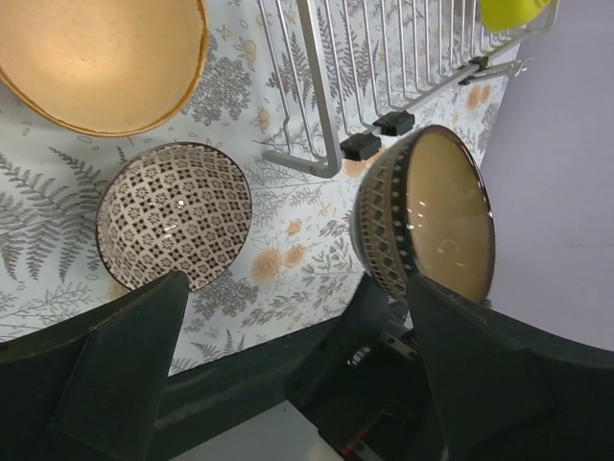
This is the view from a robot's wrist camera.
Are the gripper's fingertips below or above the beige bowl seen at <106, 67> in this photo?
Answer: In the photo, the gripper's fingertips are below the beige bowl seen at <106, 67>.
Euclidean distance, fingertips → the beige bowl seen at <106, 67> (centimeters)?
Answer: The gap is 19.6 cm.
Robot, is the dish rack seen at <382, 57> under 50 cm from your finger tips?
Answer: yes
